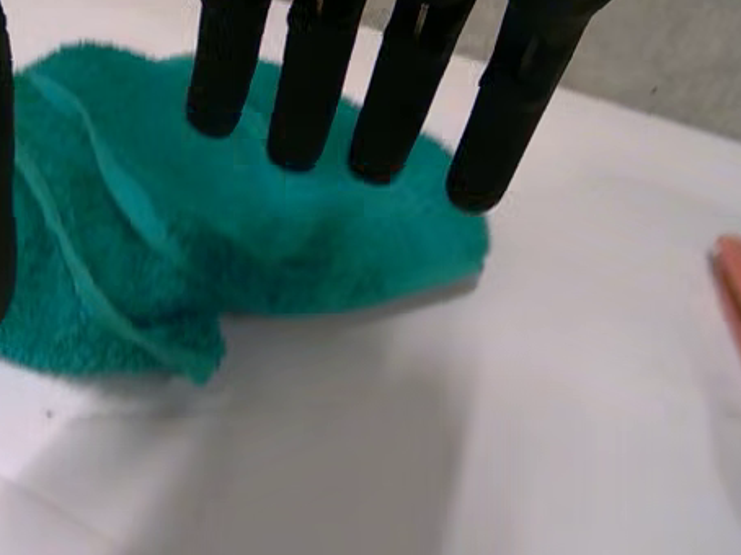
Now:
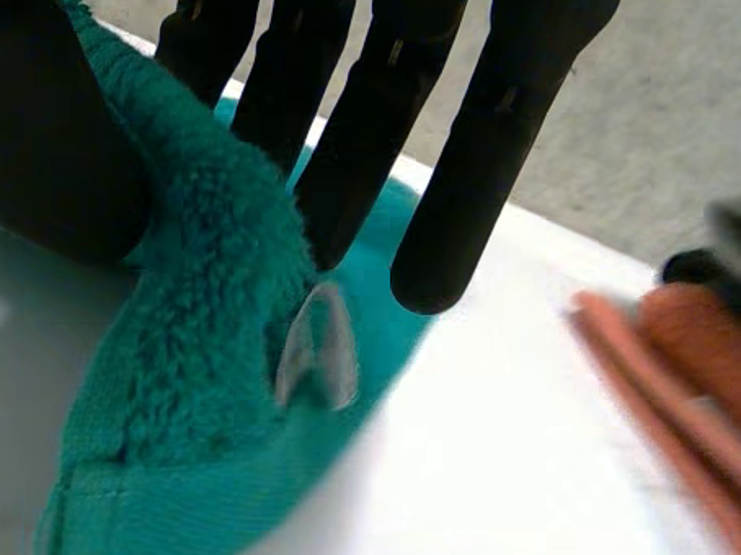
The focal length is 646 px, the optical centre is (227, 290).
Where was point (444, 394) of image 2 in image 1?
[542, 334]
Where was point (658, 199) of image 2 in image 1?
out of view
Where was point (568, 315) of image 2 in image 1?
[712, 258]
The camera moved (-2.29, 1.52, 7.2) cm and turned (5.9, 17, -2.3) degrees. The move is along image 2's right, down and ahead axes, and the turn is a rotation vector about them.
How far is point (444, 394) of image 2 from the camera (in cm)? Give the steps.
Match in image 1: (542, 334)
Lens distortion: small
Corrected for the turn = (542, 334) rotated by (-5.9, -17, 2.3) degrees = (328, 403)
Disparity in x = 328 - 444 = -116 px
Pixels from centre = 328 - 227 = 101 px
Depth = (focal length × move right - pixels from centre × move ahead) / disparity = (646 × (-2.29) - 101 × 7.2) / (-116) = (-1479.34 - 727.2) / (-116) = -2206.54 / (-116) = 19.0 cm
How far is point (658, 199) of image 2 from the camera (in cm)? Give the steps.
Match in image 1: out of view, so can't triangulate
Depth by eye ≈ 51.7 cm
